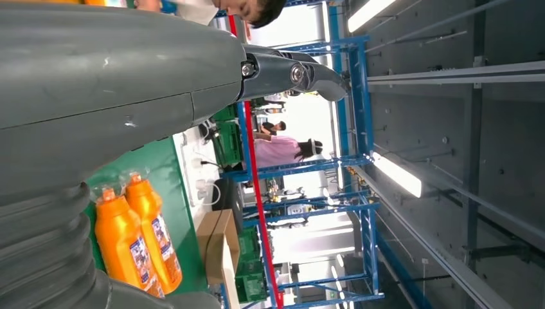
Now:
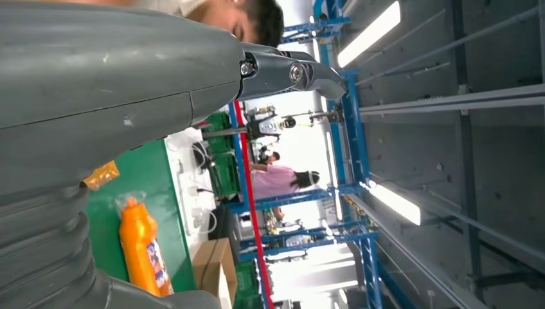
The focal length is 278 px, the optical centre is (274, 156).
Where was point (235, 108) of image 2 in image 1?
hidden
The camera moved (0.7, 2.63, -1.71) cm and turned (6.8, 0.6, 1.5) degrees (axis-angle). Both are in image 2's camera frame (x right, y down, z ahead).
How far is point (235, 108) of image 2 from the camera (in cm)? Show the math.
In image 1: hidden, so can't triangulate
Depth ≈ 250.1 cm
